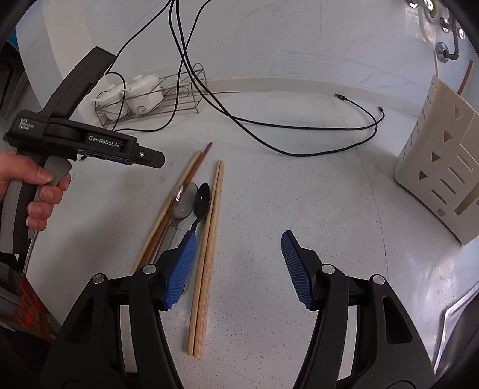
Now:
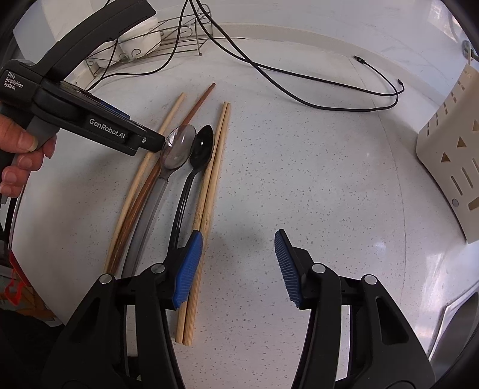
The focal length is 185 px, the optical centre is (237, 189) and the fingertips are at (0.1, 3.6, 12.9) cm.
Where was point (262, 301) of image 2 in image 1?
[255, 318]
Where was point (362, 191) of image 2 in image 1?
[338, 224]
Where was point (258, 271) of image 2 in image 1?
[251, 295]
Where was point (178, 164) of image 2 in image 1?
[185, 214]
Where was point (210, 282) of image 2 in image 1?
[213, 305]
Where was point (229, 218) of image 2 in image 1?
[226, 255]
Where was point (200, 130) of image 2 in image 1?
[200, 187]
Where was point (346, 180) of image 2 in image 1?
[323, 216]
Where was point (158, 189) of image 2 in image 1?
[170, 234]
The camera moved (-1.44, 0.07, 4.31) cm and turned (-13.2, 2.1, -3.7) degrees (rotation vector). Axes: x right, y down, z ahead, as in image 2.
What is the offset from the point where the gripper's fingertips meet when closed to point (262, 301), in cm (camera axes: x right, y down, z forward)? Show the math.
Match in image 1: (255, 318)
Lens distortion: too large to triangulate
Estimated depth ≈ 11.9 cm
Right of the camera ≈ 1.9 cm
Down from the camera ≈ 8.4 cm
Offset = (right, down, depth) - fingertips = (1.9, 8.4, 11.9) - (0.1, 3.6, 12.9) = (1.8, 4.8, -1.0) cm
Between the fingers? no
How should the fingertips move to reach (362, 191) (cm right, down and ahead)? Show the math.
Match in image 1: (338, 224)
Lens distortion: too large to triangulate
Estimated depth ≈ 14.9 cm
Right of the camera ≈ 12.0 cm
Down from the camera ≈ 0.3 cm
Offset = (right, down, depth) - fingertips = (12.0, 0.3, 14.9) - (0.1, 3.6, 12.9) = (11.9, -3.3, 2.0) cm
Between the fingers? no
